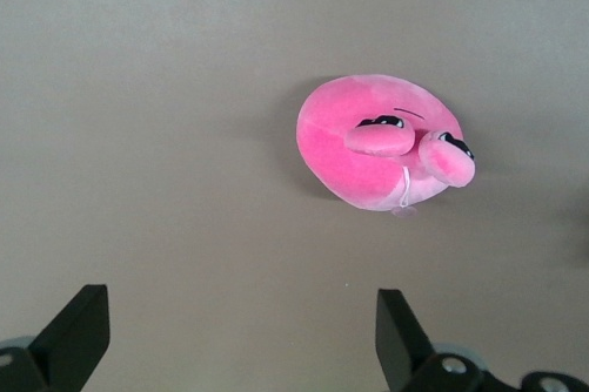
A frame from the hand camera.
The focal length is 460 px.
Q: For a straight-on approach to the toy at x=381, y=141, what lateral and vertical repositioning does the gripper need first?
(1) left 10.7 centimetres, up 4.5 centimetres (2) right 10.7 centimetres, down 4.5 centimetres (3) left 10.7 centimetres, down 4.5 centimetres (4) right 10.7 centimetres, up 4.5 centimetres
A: 4
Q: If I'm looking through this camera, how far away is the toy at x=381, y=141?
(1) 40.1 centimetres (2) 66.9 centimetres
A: 1
